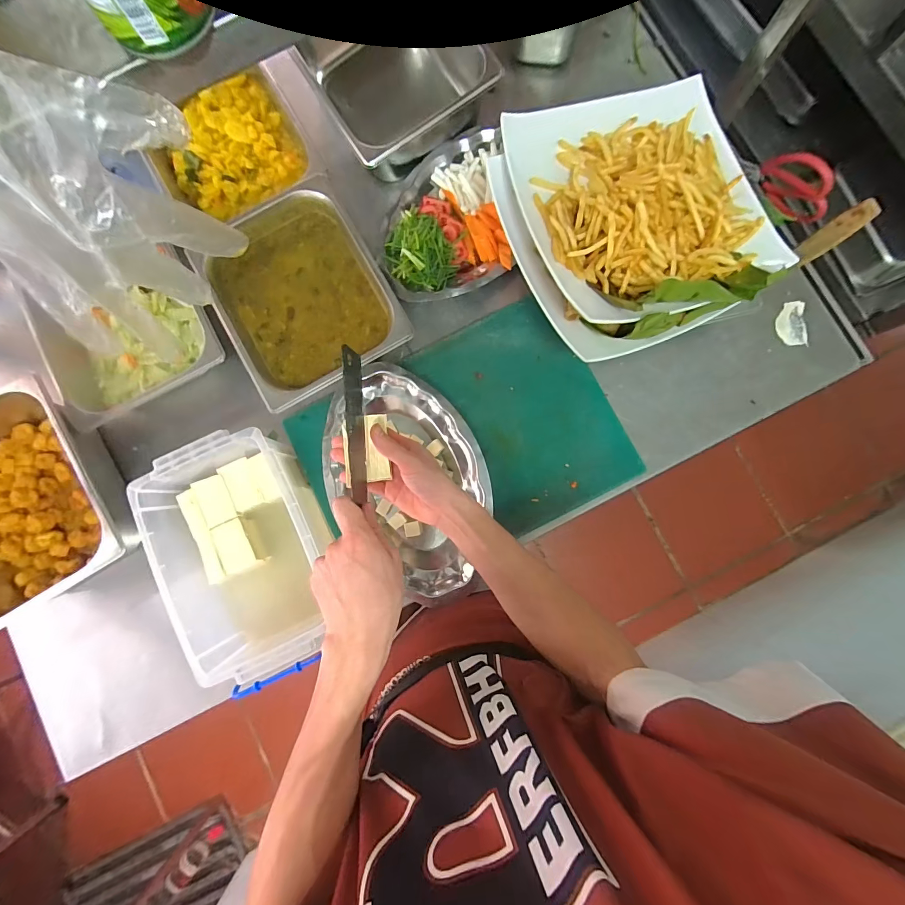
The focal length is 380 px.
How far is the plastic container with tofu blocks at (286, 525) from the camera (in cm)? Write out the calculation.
Edges: (188, 443), (290, 669)
Actual size ≈ 38.9 cm
Size in pixels = sqrt((290 - 188)^2 + (669 - 443)^2) = 248 px
Depth = focal length * actual size / size in pixels = 380 * 38.9 / 248 = 59.6 cm
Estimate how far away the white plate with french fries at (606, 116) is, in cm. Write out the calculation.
Edges: (529, 233), (737, 157)
Actual size ≈ 33.2 cm
Size in pixels = sqrt((737 - 529)^2 + (233 - 157)^2) = 221 px
Depth = focal length * actual size / size in pixels = 380 * 33.2 / 221 = 57.1 cm
